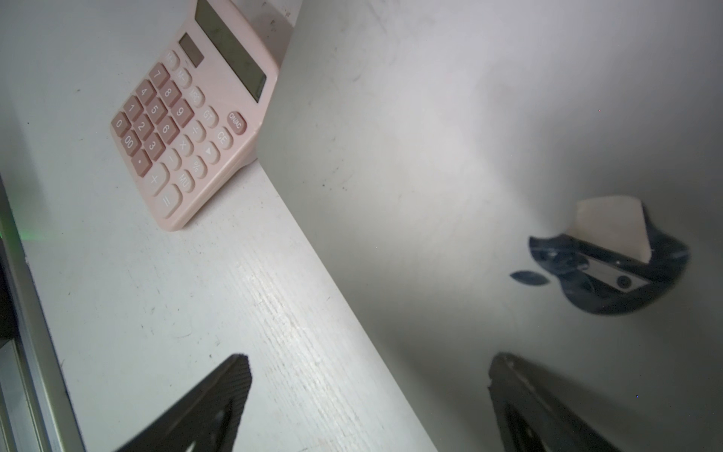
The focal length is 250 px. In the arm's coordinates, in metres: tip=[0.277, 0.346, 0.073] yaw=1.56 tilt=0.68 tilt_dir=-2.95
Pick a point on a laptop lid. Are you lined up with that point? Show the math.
Laptop lid: pixel (430, 156)
Where the gripper would land if it went straight down: (382, 331)
Offset right in the image ≈ 0.026 m
Offset up in the image ≈ 0.074 m
Image right, in the arm's axes = (cos(yaw), sin(yaw)) = (cos(1.56), sin(1.56)) = (0.011, 1.000)
Image up, in the arm's axes = (-sin(yaw), cos(yaw)) = (-1.000, 0.011)
Move = offset right · image right + offset up · image up = 0.026 · (0.011, 1.000) + 0.074 · (-1.000, 0.011) = (-0.074, 0.027) m
New position = tip + move = (0.277, 0.346) + (-0.074, 0.027) = (0.203, 0.373) m
Length of the move = √((-0.074)² + 0.027²) = 0.079 m
Lined up (within 0.02 m)? 0.079 ≥ 0.02, so no
